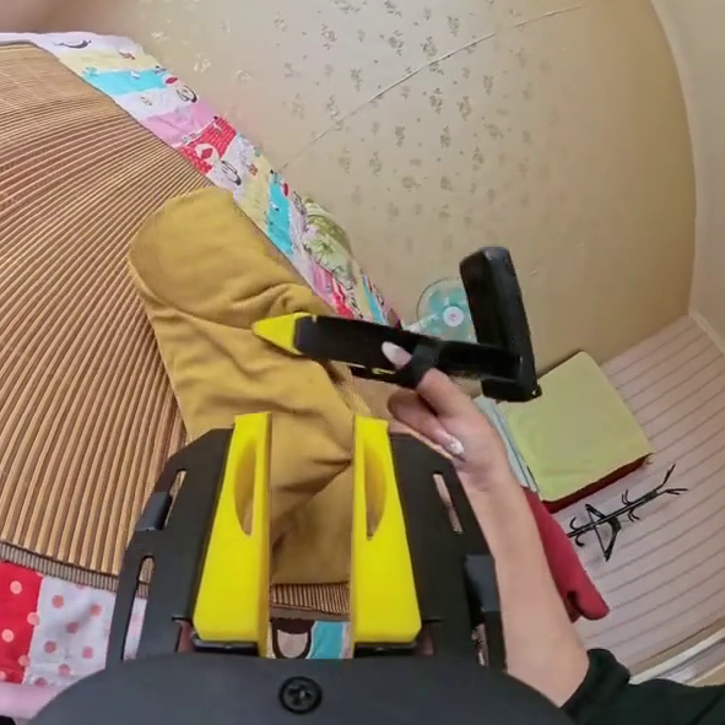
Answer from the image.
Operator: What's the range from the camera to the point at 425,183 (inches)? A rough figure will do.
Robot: 65 inches.
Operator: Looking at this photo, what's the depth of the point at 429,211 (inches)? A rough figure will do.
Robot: Looks like 69 inches.
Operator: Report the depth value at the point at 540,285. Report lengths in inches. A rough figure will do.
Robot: Roughly 87 inches.
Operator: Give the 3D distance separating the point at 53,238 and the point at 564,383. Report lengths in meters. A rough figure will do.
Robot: They're about 3.01 meters apart.
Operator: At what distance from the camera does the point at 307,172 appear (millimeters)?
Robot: About 1516 millimeters.
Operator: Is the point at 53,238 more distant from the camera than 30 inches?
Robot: no
